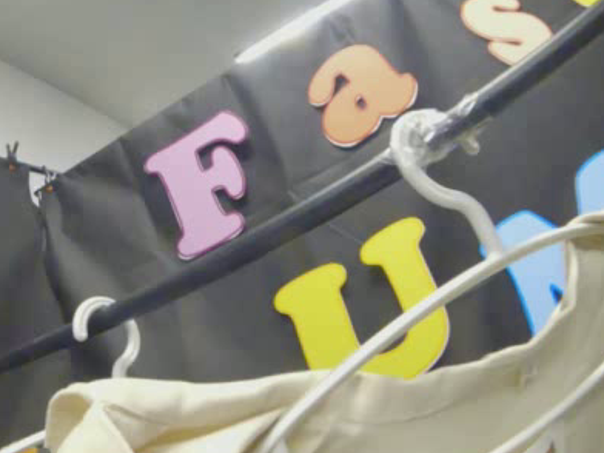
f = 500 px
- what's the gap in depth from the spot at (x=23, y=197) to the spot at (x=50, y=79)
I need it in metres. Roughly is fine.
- 0.8 meters.
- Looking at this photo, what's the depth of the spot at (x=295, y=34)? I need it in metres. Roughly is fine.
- 1.1 meters.
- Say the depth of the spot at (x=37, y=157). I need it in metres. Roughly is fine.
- 1.5 meters.
